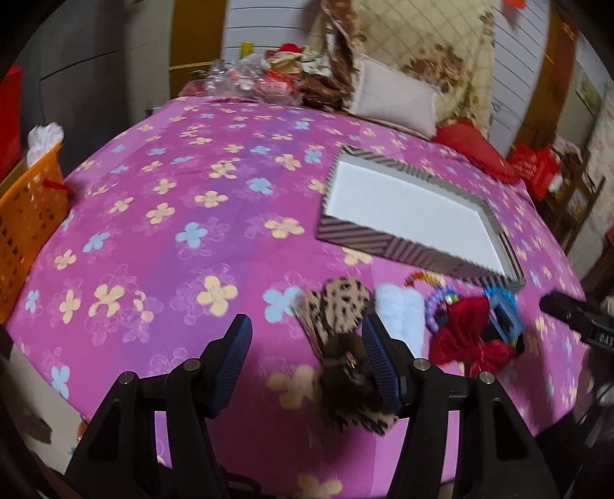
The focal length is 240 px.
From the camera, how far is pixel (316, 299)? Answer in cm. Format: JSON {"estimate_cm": 18.9}
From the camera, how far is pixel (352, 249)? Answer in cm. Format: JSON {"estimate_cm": 27.2}
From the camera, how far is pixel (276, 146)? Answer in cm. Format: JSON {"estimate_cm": 42.7}
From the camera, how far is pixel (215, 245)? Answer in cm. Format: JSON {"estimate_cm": 24.3}
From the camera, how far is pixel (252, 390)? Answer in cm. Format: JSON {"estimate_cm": 15.7}
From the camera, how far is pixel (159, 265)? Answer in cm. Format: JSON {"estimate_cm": 21.3}
